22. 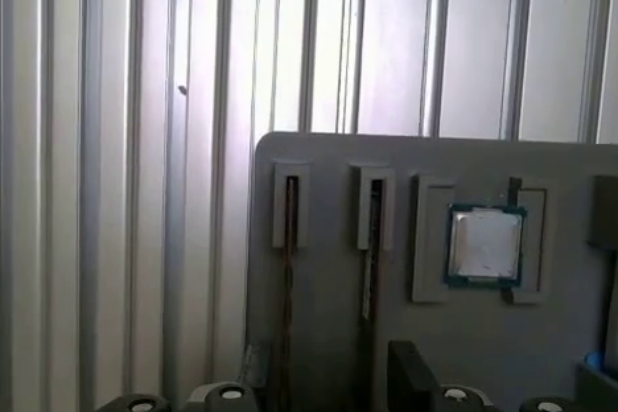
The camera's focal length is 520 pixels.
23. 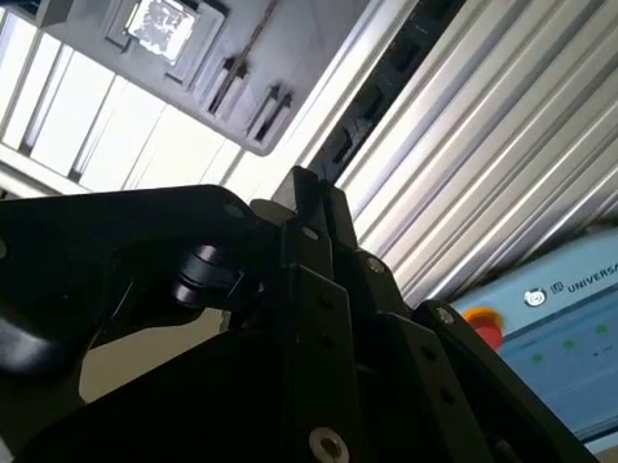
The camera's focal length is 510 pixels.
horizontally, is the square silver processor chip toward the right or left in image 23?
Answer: Left.
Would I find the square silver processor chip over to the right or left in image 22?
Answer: Right.
